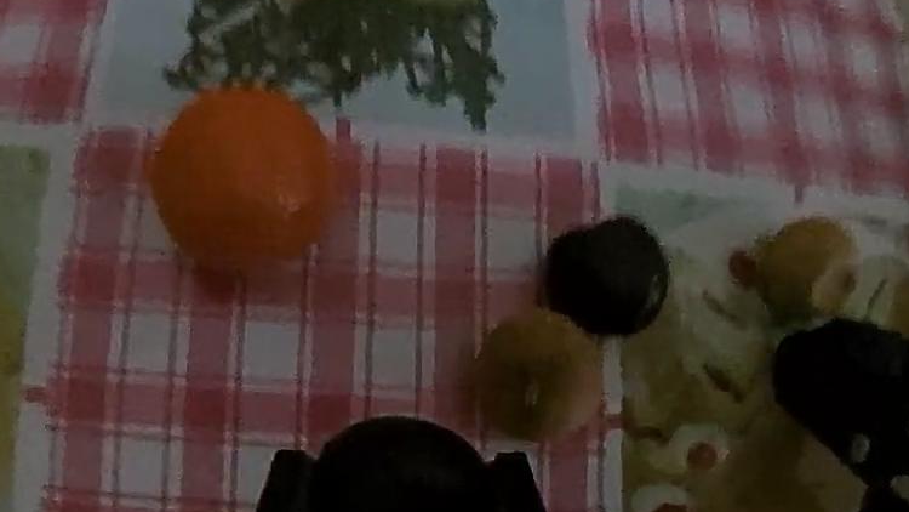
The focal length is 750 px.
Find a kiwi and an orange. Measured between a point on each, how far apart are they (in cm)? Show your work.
Kiwi: pixel (536, 376), depth ≈ 14.2 cm
Orange: pixel (240, 174), depth ≈ 13.5 cm
Offset in the image plane ≈ 6.8 cm
Depth offset = 14.2 - 13.5 = 0.7 cm
Straight-line distance = √(offset in the image plane² + depth offset²) = √(6.8² + 0.7²) = 6.8 cm
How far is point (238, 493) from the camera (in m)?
0.150
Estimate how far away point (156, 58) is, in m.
0.170
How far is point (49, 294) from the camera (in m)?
0.154
